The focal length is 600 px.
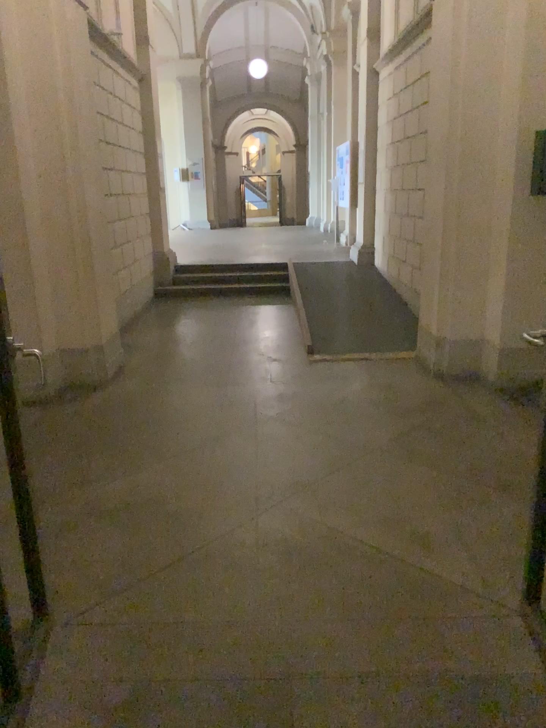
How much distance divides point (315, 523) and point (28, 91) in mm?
3382

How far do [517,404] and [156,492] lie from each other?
100 inches

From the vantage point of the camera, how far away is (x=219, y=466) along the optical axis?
132 inches

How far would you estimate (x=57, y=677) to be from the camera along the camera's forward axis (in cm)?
193

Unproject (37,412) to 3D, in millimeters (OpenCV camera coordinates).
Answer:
(-1610, 386, 4137)

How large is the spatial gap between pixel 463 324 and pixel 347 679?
3264 millimetres

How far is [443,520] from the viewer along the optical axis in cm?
275

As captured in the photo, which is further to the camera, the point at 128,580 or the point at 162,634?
the point at 128,580

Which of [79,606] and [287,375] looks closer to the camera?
[79,606]

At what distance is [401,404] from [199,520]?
194cm

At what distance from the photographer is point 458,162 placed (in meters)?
4.40

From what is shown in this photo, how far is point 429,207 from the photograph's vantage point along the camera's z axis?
188 inches

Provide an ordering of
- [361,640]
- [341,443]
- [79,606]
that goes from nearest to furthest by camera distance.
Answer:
[361,640]
[79,606]
[341,443]

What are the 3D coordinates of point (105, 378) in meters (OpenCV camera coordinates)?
(-1.35, 0.18, 4.91)

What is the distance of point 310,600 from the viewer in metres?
2.25

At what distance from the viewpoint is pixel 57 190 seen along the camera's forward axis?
4.33m

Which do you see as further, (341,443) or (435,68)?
(435,68)

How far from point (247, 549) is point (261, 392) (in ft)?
6.64

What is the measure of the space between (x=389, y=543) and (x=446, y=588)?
35 centimetres

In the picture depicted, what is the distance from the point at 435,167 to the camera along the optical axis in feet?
15.2

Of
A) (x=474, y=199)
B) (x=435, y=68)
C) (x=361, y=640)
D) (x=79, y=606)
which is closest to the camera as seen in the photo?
(x=361, y=640)

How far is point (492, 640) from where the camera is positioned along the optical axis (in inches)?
80.0

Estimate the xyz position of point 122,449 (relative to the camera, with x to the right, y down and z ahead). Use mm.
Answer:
(-891, 556, 3598)
